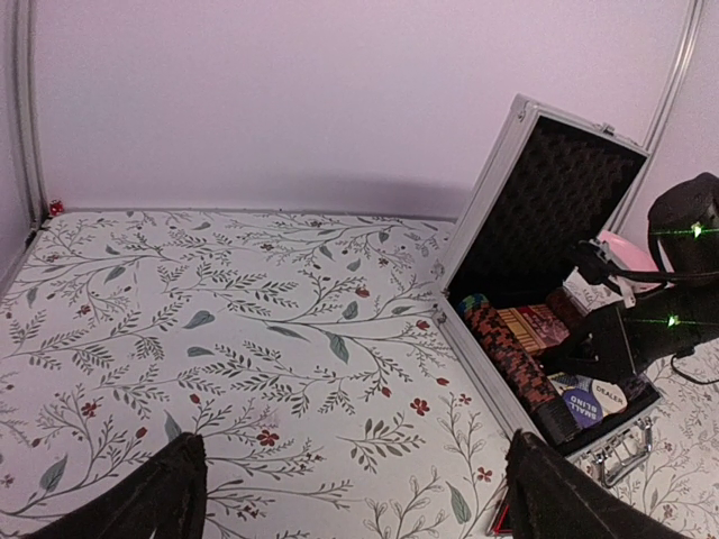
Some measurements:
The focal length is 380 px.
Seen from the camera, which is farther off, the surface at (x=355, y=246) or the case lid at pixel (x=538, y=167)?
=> surface at (x=355, y=246)
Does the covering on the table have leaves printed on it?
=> Yes, it has a pattern of leafy vines and small flowers.
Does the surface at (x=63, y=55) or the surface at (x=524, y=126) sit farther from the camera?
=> surface at (x=63, y=55)
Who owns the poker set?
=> I can't tell from the photo who owns it.
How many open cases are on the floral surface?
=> Just one
